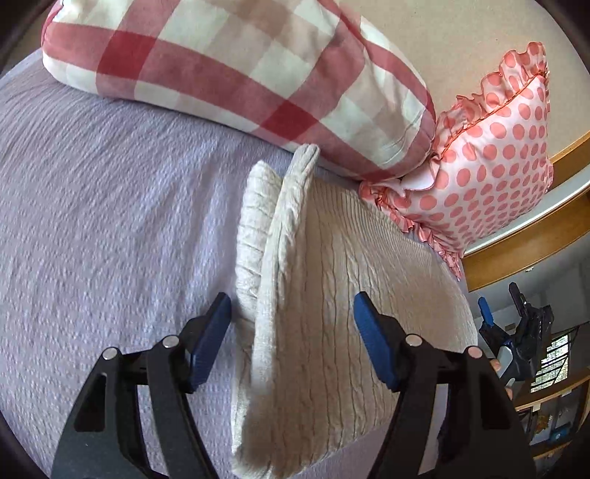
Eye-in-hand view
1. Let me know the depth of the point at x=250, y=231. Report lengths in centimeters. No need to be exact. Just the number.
14
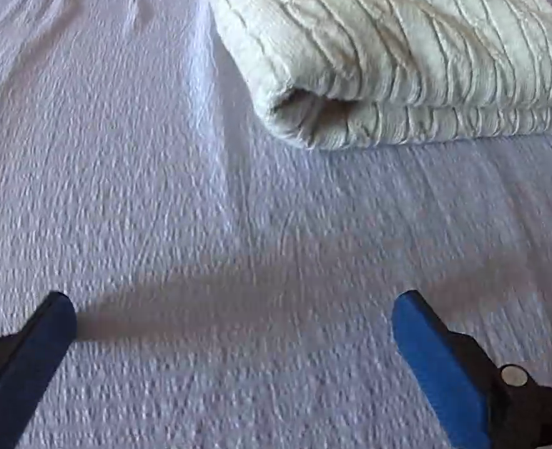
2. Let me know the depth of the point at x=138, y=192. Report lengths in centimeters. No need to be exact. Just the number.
14
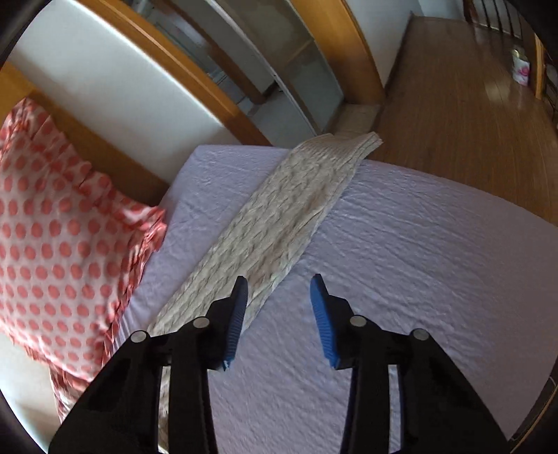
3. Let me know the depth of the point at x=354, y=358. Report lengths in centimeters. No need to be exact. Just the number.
7
